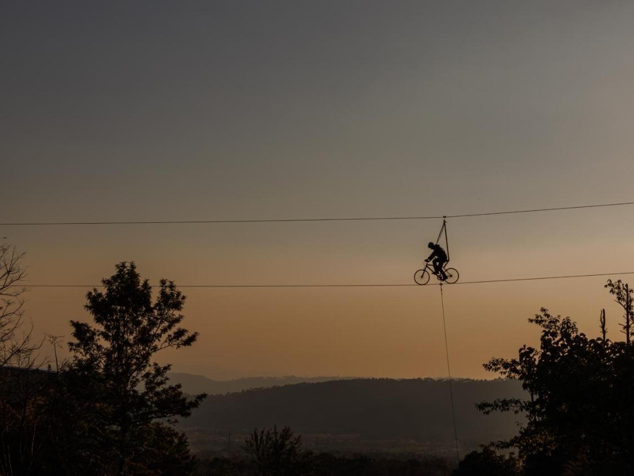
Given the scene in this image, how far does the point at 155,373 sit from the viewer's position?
123 ft

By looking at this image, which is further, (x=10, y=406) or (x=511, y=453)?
(x=511, y=453)

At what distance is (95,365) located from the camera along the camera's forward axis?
35767mm

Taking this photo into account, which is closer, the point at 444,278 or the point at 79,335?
the point at 444,278

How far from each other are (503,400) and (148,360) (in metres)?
21.3

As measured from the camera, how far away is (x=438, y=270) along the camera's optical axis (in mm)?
28576

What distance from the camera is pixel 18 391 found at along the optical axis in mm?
21699

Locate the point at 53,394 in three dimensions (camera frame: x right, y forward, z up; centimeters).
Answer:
(-1027, 2343, -610)

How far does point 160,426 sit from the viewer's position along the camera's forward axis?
38.3m

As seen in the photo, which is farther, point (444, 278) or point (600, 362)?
point (444, 278)

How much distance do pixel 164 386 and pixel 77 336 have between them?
6.08 metres

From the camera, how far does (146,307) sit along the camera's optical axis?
38186 millimetres

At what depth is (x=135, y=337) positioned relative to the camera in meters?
37.5

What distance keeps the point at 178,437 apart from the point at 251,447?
18.2ft

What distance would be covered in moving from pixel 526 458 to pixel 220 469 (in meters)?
47.3

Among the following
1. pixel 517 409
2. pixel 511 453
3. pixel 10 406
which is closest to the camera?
pixel 10 406

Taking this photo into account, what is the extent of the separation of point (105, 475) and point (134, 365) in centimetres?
634

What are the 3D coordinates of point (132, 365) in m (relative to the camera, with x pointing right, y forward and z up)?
(-11.20, 36.58, -7.75)

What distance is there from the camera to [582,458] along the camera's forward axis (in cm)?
2578

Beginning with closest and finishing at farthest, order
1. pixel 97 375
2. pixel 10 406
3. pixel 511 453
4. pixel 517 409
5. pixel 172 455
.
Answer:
pixel 10 406 < pixel 517 409 < pixel 97 375 < pixel 172 455 < pixel 511 453

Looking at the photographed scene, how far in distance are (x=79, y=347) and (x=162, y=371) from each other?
5.19 metres

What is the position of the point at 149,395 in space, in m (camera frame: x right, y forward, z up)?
(-10.26, 36.88, -9.61)

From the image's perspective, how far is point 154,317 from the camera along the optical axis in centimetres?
3820
